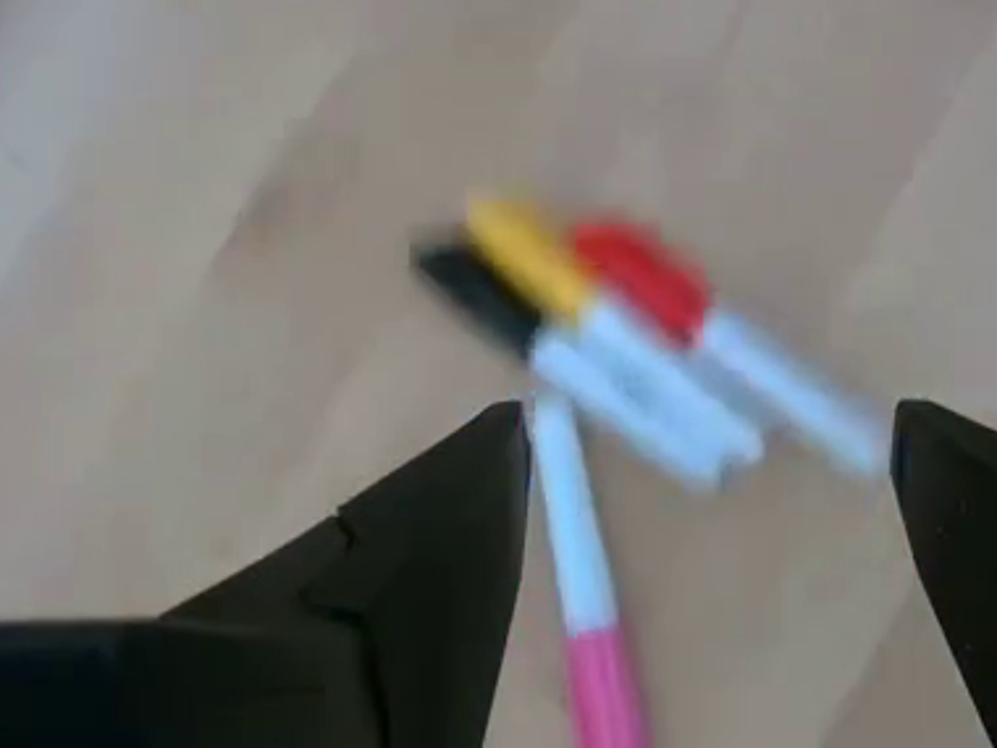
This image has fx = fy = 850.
(1) If a laser pointer held at the red-capped marker at pixel (633, 263) put its dot on the black cap at pixel (452, 263), in which direction across the image was it shining, right or left?
Solution: left
(2) With a barrier placed midway between the red-capped marker at pixel (633, 263) and the black cap at pixel (452, 263), which side of it in the image, left or right, would the arm reach to grab the red-capped marker at pixel (633, 263)?
Solution: right
